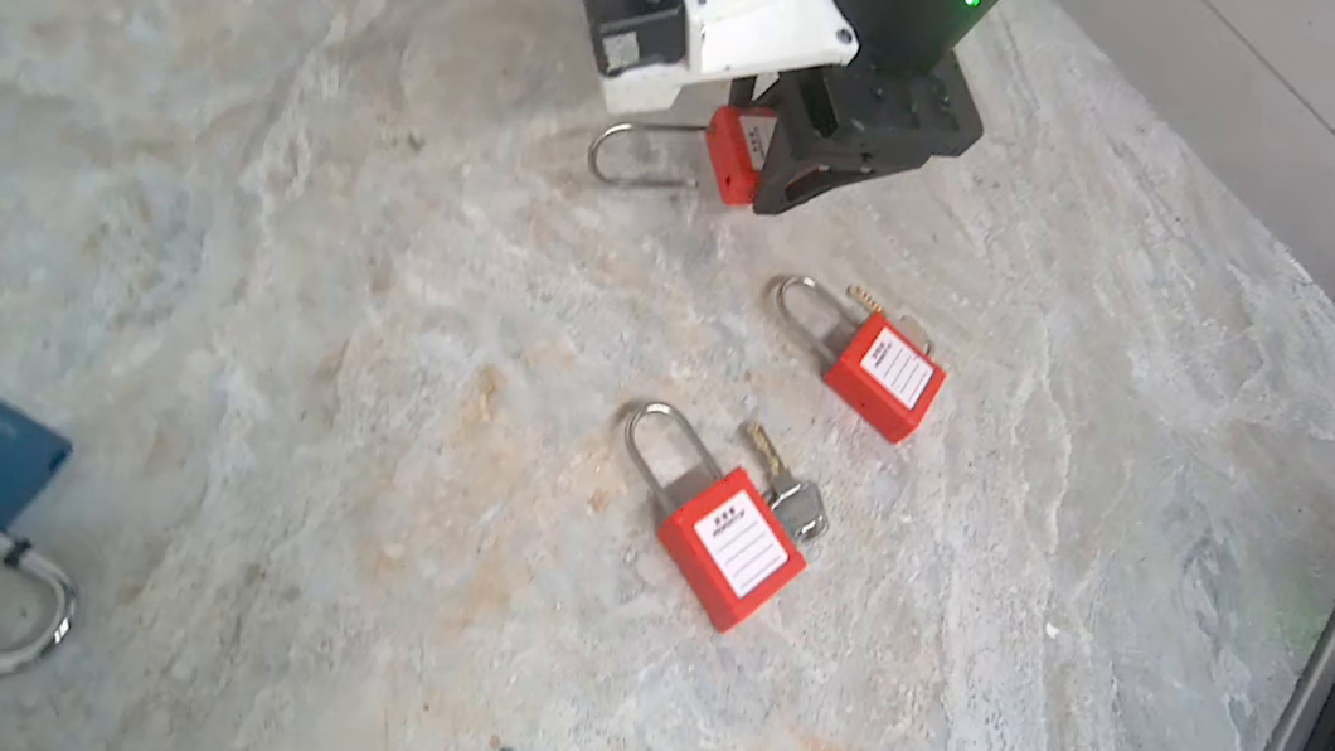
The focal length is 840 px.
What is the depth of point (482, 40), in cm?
42.9
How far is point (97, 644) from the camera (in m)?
0.257
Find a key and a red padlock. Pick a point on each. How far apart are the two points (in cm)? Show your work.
Key: pixel (792, 497), depth ≈ 36.3 cm
Red padlock: pixel (726, 538), depth ≈ 32.5 cm
Difference in the image plane ≈ 3.1 cm
Depth difference = 36.3 − 32.5 = 3.8 cm
Total distance = √(difference in the image plane² + depth difference²) = √(3.1² + 3.8²) = 4.9 cm
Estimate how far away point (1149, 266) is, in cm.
54.0
